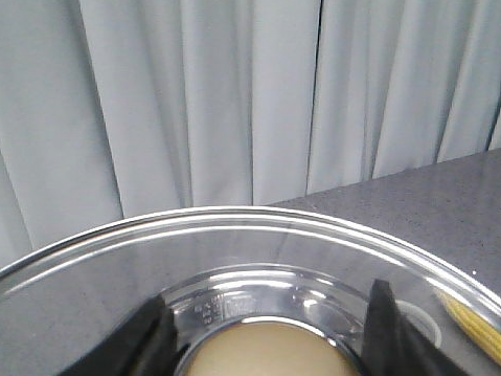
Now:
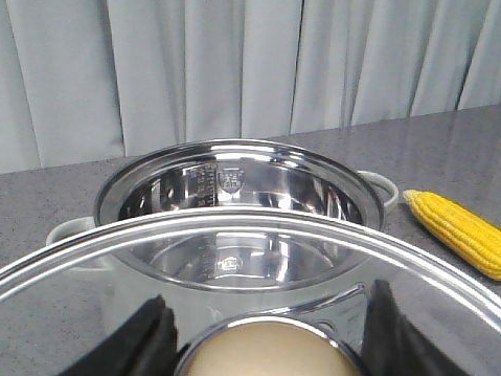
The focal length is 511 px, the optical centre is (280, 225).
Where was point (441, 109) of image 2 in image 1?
[472, 151]
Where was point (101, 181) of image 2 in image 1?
hidden
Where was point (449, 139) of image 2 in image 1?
[483, 190]
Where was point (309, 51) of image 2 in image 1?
[324, 107]
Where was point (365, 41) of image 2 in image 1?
[386, 89]
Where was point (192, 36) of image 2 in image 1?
[195, 107]
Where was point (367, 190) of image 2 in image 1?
hidden
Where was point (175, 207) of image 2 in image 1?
hidden
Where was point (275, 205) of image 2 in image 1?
hidden
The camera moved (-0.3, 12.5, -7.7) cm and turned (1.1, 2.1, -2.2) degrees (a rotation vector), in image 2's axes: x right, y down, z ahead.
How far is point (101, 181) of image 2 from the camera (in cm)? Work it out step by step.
Same point in image 1: hidden, so can't triangulate
Depth ≈ 70.8 cm
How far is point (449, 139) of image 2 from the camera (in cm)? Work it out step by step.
Same point in image 1: (483, 190)
Lens distortion: small
Corrected for the turn = (483, 190) rotated by (-1.1, -2.1, 2.2) degrees = (462, 208)
Parallax in y = 208 - 139 = 69 px
Pixels from centre = 208 - 225 = -17 px
Depth = (focal length × move down - pixels from centre × move ahead) / parallax = (511 × 12.5 - (-17) × (-7.7)) / 69 = (6387.5 - 130.9) / 69 = 6256.6 / 69 = 90.7 cm
